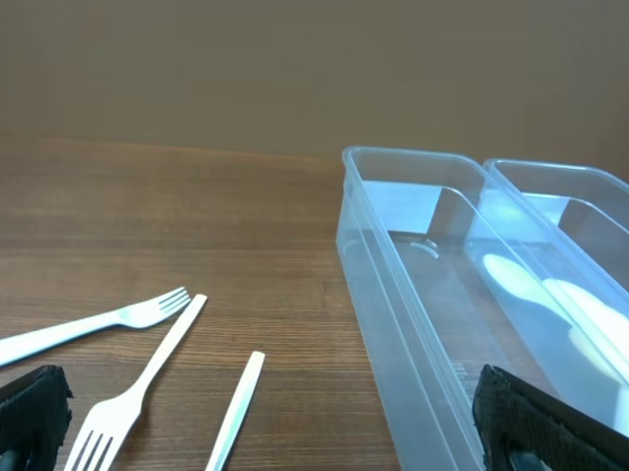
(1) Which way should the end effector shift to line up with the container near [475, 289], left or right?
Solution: The answer is right.
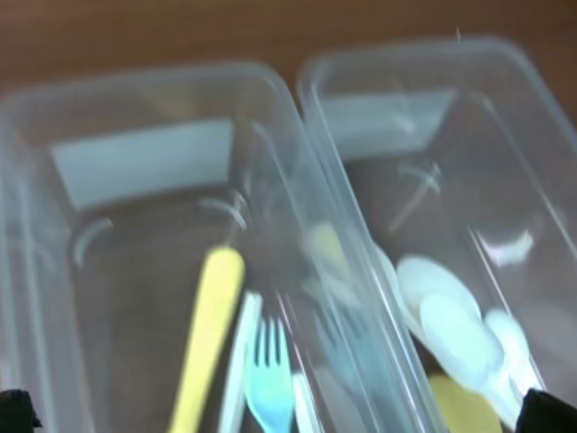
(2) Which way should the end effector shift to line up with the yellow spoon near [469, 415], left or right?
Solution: The answer is right.
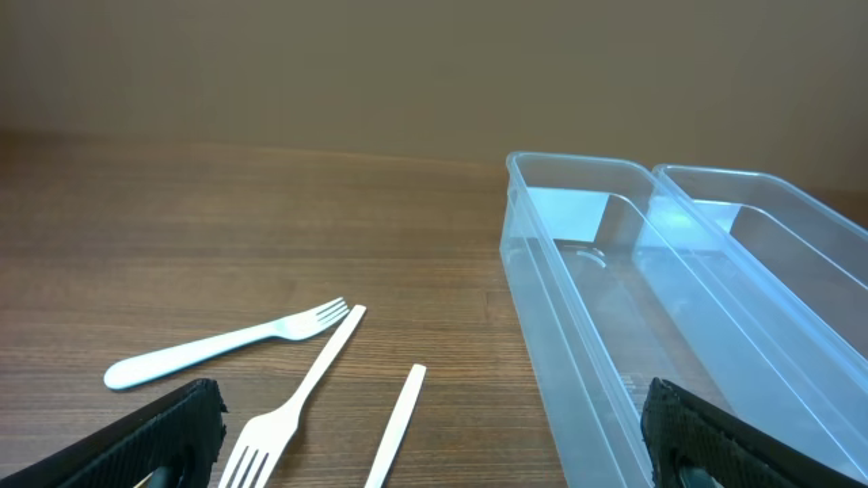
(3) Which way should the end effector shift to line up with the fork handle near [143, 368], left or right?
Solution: The answer is left.
